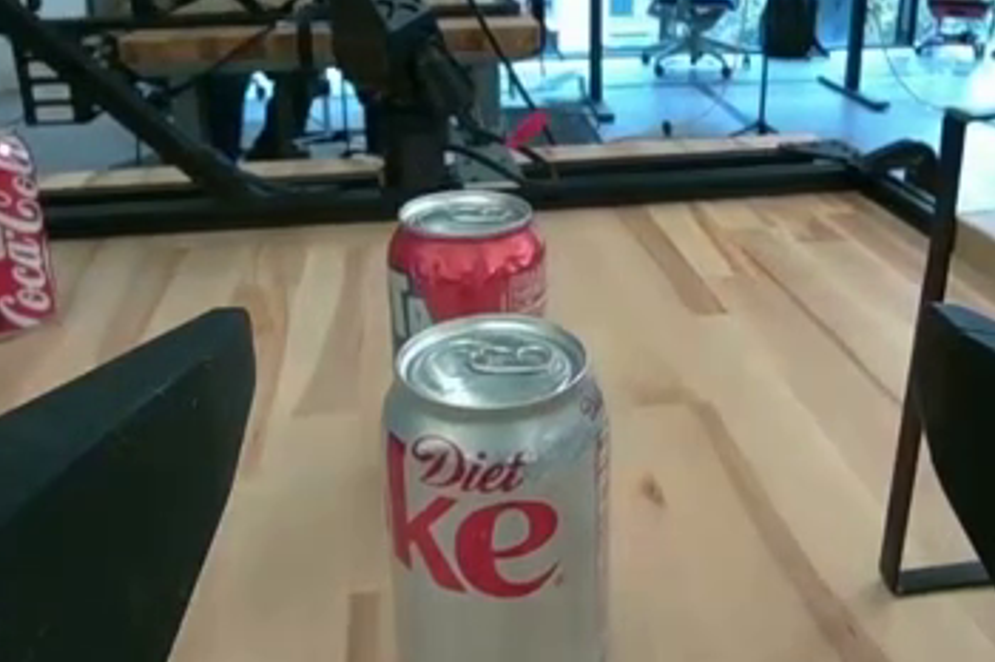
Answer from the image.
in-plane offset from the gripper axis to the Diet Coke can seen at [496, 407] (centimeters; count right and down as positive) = (-2, 8)
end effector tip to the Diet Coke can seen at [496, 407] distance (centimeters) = 13
